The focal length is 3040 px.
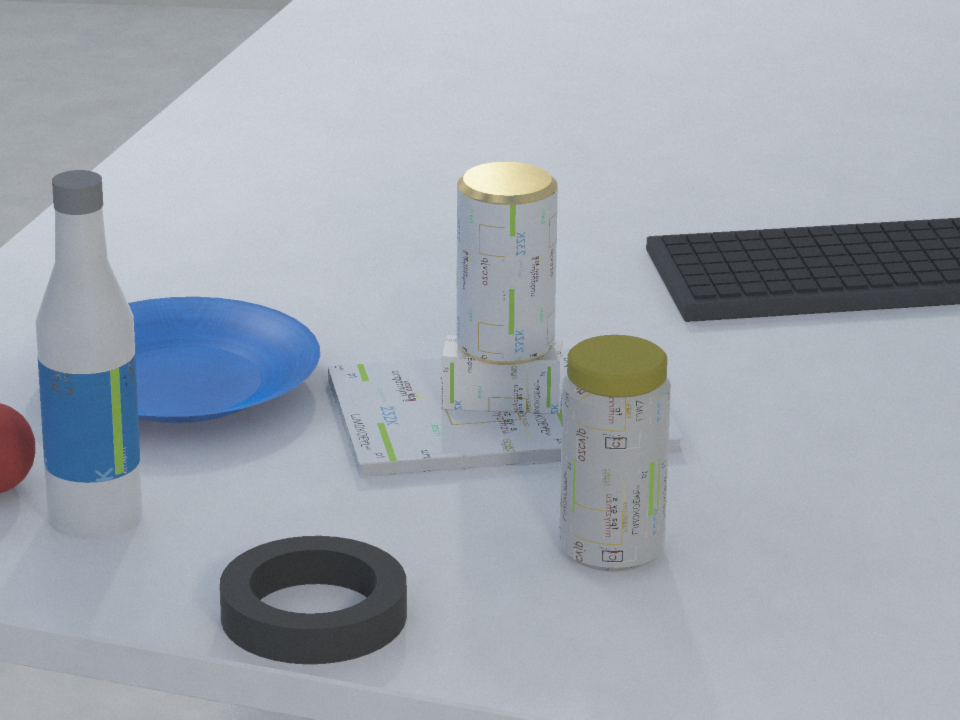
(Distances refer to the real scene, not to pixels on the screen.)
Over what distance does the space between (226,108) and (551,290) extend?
652 millimetres

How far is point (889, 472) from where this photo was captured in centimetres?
199.3

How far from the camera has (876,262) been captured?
225.9 cm

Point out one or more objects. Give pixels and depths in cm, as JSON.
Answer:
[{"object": "plate", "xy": [215, 356], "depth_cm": 213.5}]

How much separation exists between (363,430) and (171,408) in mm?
139

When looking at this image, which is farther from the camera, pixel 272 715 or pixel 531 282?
pixel 272 715

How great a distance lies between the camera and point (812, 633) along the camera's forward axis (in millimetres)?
1807

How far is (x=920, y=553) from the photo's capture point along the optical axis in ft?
6.219

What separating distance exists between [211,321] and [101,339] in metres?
0.318

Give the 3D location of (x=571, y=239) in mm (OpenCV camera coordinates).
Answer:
(70, -93, 2336)

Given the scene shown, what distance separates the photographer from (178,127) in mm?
2543

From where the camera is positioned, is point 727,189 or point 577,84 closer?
point 727,189

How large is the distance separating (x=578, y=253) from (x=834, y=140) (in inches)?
12.74

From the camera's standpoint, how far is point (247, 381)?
2.099 meters

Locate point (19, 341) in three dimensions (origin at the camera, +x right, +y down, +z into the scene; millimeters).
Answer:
(-328, -13, 2164)

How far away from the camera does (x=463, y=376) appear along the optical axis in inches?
80.10

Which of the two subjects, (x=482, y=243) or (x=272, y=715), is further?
(x=272, y=715)

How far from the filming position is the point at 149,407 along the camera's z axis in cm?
206.2
